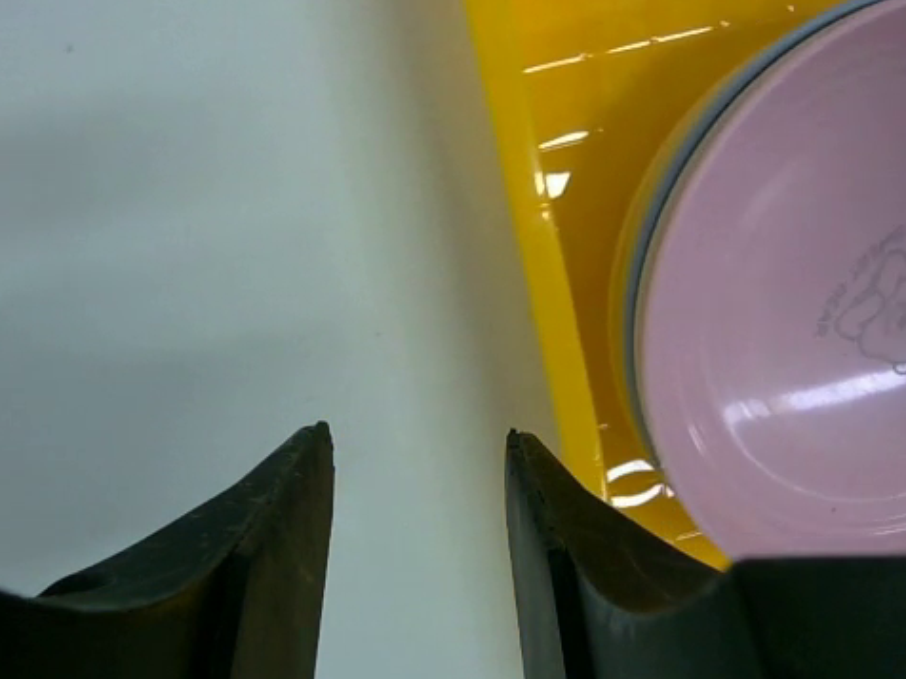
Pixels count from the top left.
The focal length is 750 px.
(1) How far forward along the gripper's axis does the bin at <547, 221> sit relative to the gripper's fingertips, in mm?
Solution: Around 86 millimetres
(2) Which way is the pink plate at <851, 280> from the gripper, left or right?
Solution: Right
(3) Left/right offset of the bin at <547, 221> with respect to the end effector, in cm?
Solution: Right 3.3 centimetres
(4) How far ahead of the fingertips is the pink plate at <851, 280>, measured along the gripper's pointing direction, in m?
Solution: Around 0.083 metres
